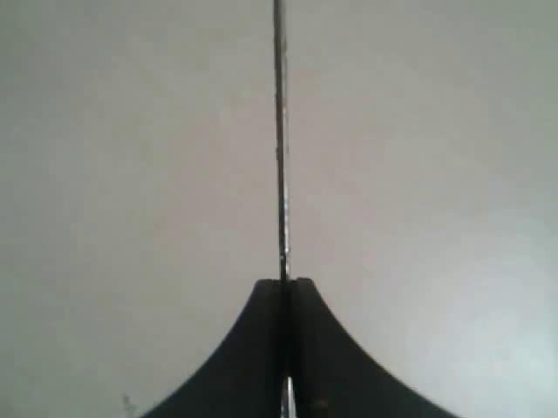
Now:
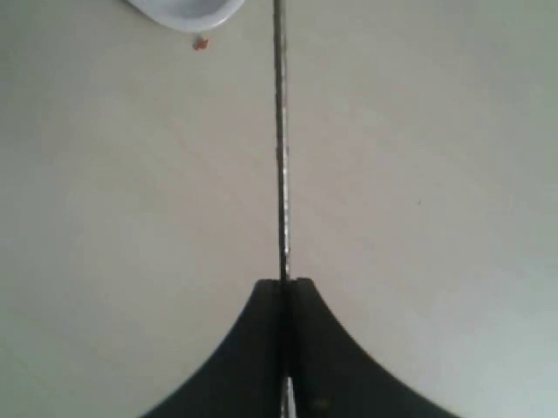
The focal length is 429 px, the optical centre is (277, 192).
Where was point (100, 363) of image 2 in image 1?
[37, 287]
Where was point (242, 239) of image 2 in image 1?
[181, 155]
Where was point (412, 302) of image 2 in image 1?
[358, 214]
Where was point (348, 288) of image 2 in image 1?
[294, 203]
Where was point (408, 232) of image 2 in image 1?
[355, 143]
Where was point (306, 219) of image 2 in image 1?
[249, 133]
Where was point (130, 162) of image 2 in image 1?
[45, 71]
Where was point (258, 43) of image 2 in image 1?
out of view
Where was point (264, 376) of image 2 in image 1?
on the gripper
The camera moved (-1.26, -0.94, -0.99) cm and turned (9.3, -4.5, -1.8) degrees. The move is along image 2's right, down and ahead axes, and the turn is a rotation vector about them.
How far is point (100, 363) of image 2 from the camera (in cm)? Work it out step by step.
In image 1: (37, 287)
Lens distortion: small
Corrected for the turn = (37, 287) rotated by (-9.3, 4.5, 1.8) degrees = (65, 351)
Shift in x = 65 - 100 = -35 px
Pixels from centre = 65 - 277 = -212 px
Depth = (focal length × move right - pixels from centre × move ahead) / shift = (429 × (-1.26) - (-212) × (-0.99)) / (-35) = (-540.54 - 209.88) / (-35) = -750.42 / (-35) = 21.4 cm
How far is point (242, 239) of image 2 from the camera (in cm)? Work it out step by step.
In image 1: (181, 155)
Lens distortion: small
Corrected for the turn = (181, 155) rotated by (-9.3, 4.5, 1.8) degrees = (216, 222)
Shift in x = 216 - 242 = -26 px
Pixels from centre = 216 - 277 = -61 px
Depth = (focal length × move right - pixels from centre × move ahead) / shift = (429 × (-1.26) - (-61) × (-0.99)) / (-26) = (-540.54 - 60.39) / (-26) = -600.93 / (-26) = 23.1 cm
